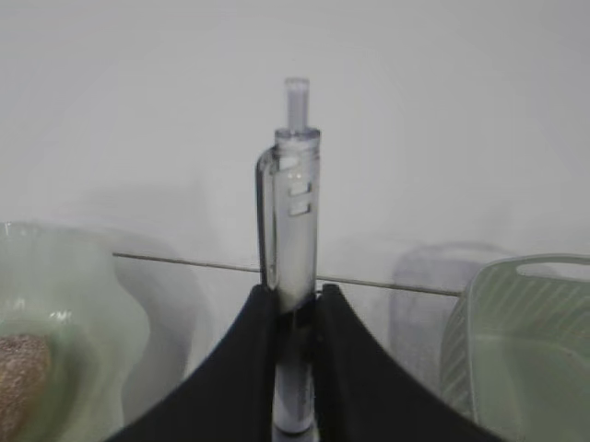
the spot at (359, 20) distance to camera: 60.2cm
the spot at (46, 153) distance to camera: 44.8cm
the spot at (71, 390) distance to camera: 32.0cm
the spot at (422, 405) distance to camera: 6.7cm
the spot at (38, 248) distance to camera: 33.9cm
